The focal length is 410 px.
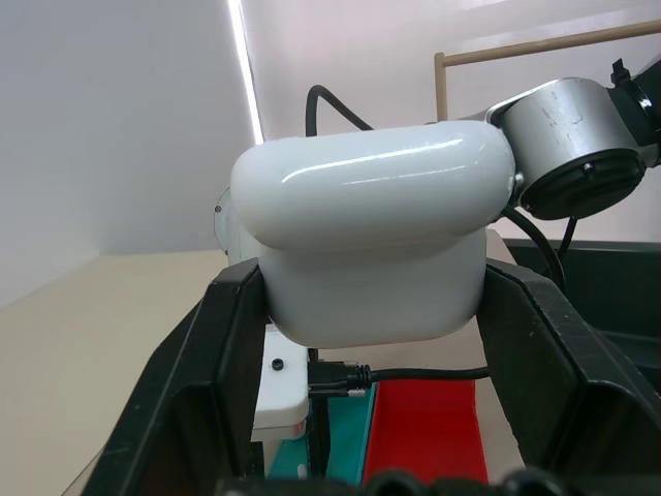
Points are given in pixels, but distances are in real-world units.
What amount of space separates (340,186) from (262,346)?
1.78 inches

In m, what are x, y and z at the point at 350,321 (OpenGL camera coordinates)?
(0.005, -0.017, -0.093)

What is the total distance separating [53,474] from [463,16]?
1.043m

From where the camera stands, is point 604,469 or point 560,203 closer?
point 604,469

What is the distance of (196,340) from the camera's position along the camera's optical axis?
0.067 m

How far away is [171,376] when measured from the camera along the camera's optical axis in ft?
0.202

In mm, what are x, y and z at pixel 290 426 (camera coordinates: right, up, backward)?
(-17, -76, -175)

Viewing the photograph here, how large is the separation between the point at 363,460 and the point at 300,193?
218 mm

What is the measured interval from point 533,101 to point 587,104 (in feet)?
0.090

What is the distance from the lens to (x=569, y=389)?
0.061m

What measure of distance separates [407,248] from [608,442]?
0.046 meters

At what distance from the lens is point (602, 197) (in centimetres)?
23.1

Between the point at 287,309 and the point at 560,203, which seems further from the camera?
the point at 560,203

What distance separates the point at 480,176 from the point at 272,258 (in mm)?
45

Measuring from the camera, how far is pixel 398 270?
8.8 centimetres

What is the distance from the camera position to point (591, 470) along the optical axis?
0.062m

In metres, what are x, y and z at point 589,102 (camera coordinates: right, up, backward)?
(0.144, 0.082, -0.223)

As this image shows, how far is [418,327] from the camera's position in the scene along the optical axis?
9.4 cm

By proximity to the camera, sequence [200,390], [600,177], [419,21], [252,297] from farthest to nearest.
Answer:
[419,21] > [600,177] > [252,297] > [200,390]

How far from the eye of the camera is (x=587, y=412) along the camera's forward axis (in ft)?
0.200

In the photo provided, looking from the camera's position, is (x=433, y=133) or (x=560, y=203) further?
(x=560, y=203)

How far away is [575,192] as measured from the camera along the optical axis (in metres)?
0.225

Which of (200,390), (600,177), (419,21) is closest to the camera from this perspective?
(200,390)
